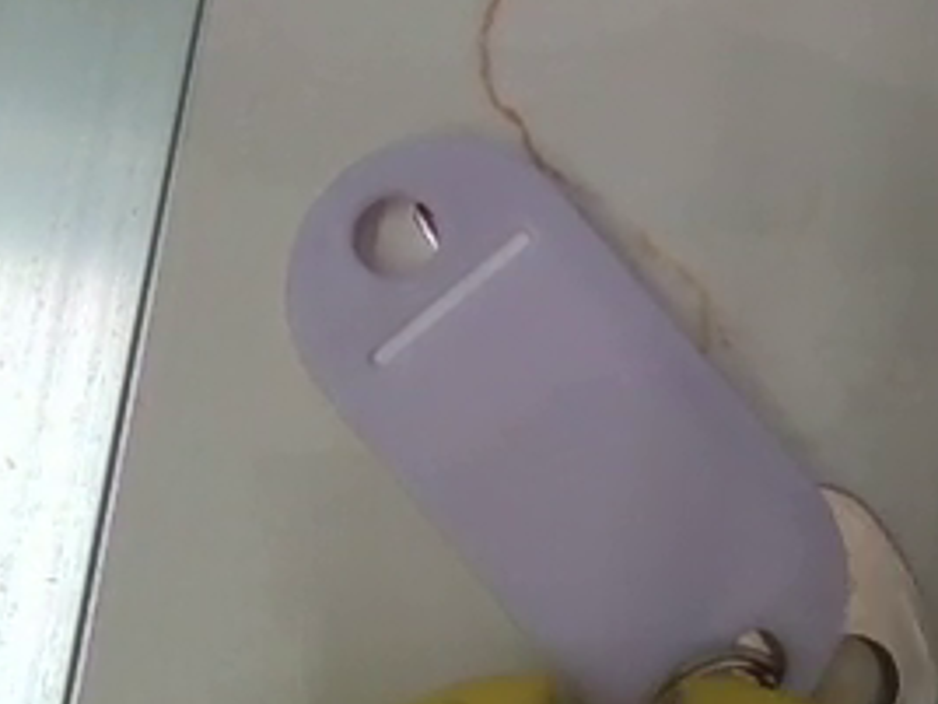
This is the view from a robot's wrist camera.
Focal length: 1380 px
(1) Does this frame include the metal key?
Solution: yes
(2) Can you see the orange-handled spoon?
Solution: no
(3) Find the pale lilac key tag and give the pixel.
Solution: <554, 425>
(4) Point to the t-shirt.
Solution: I can't spot any t-shirt.
